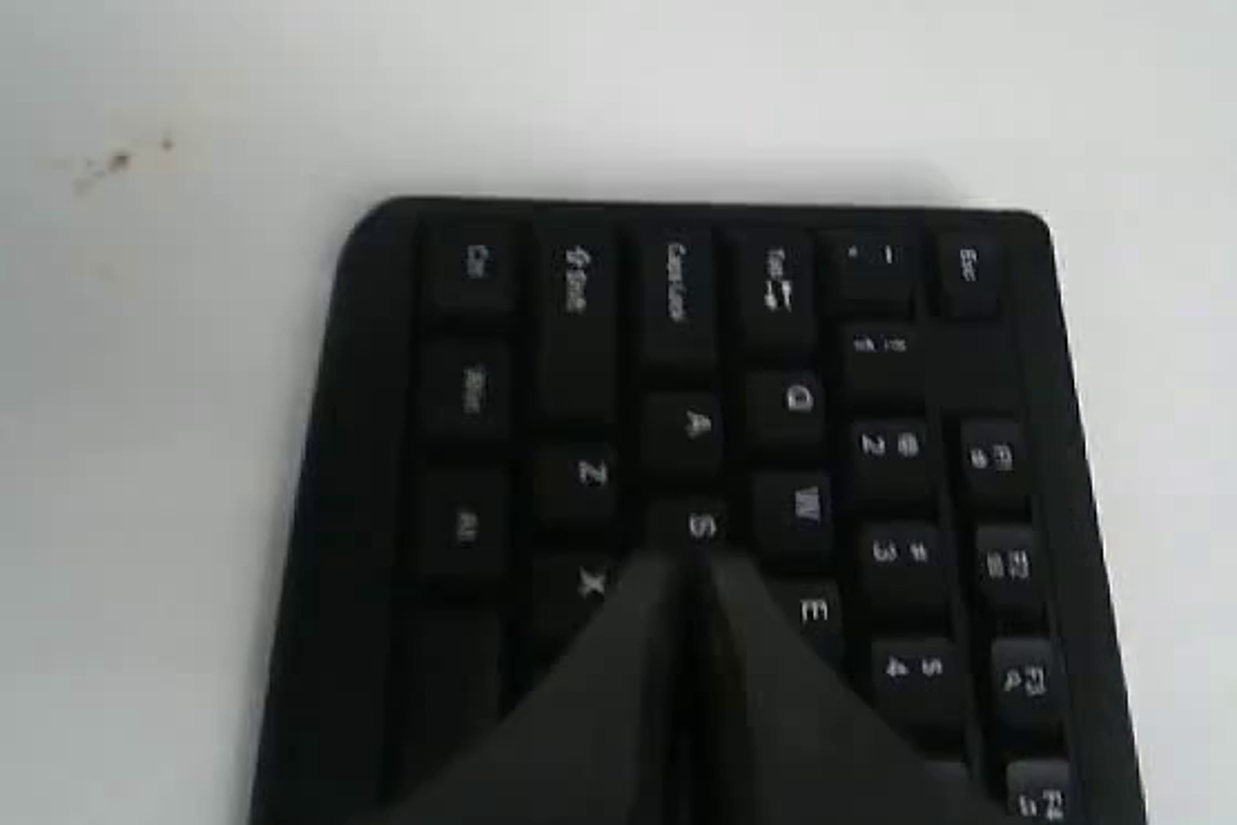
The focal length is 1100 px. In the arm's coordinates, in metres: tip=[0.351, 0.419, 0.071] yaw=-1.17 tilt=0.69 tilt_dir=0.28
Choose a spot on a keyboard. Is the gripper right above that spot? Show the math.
Keyboard: pixel (832, 391)
Going straight down, the gripper lands at: (626, 713)
Error right in the picture ≈ 0.035 m
Error up in the picture ≈ 0.057 m
Picture right, in the arm's axes = (cos(yaw), sin(yaw)) = (cos(-1.17), sin(-1.17)) = (0.390, -0.921)
Picture up, in the arm's axes = (-sin(yaw), cos(yaw)) = (0.921, 0.390)
Move = error right * picture right + error up * picture up = 0.035 * (0.390, -0.921) + 0.057 * (0.921, 0.390) = (0.066, -0.010) m
Goal = tip + move = (0.351, 0.419) + (0.066, -0.010) = (0.417, 0.409) m
Length of the move = sqrt(0.066^2 + (-0.010)^2) = 0.067 m
Lined up (within 0.02 m)? 0.067 >= 0.02, so no
